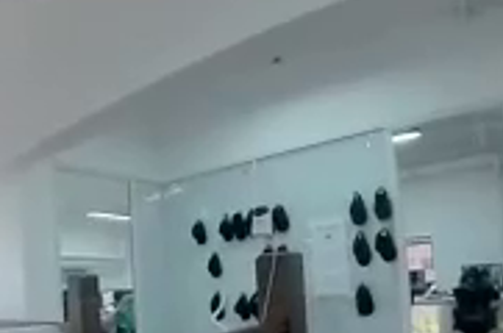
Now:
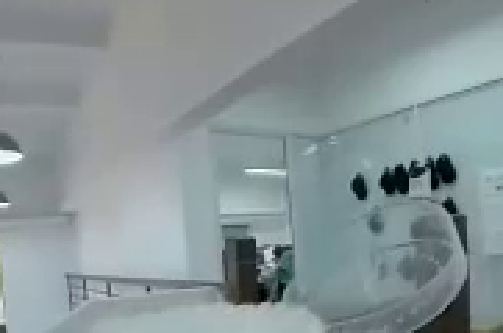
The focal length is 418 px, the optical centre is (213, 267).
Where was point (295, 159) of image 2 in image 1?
[139, 204]
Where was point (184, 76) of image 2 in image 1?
[36, 109]
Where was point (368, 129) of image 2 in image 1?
[209, 178]
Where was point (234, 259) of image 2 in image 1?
[77, 297]
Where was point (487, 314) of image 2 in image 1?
out of view
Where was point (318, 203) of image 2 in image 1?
[159, 247]
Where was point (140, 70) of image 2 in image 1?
out of view
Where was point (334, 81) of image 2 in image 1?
[181, 132]
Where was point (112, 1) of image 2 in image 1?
out of view
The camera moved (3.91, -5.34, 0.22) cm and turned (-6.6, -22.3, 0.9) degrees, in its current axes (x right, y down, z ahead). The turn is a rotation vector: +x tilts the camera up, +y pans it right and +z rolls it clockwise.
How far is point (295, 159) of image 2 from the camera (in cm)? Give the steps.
In image 1: (139, 204)
Lens distortion: small
Corrected for the turn = (139, 204) rotated by (6.6, 22.3, -0.9) degrees = (303, 152)
Parallax in x = 303 - 295 = 8 px, too small to triangulate
Depth by eye ~ 424.0 cm
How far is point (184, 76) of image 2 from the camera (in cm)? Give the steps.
In image 1: (36, 109)
Lens distortion: too large to triangulate
Depth by eye ~ 275.2 cm
